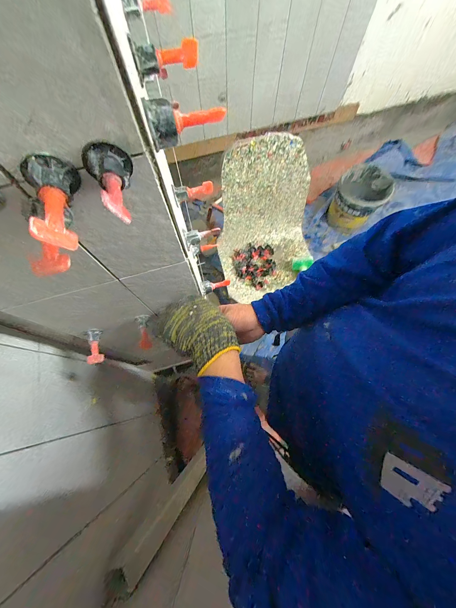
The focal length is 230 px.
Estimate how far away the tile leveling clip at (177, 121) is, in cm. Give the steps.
Opposite edges: (149, 126), (226, 108)
True span ≈ 6.0 cm
Span in the image = √((226 - 149)² + (126 - 108)²) = 79 px
Depth = focal length × true span / span in the image = 230 × 6.0 / 79 = 17.5 cm
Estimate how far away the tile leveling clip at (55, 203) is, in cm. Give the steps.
Opposite edges: (51, 155), (48, 244)
True span ≈ 5.7 cm
Span in the image = √((51 - 48)² + (244 - 155)²) = 89 px
Depth = focal length × true span / span in the image = 230 × 5.7 / 89 = 14.7 cm
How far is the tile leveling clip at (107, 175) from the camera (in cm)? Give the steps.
Opposite edges: (88, 142), (129, 224)
True span ≈ 6.0 cm
Span in the image = √((129 - 88)² + (224 - 142)²) = 92 px
Depth = focal length × true span / span in the image = 230 × 6.0 / 92 = 15.0 cm
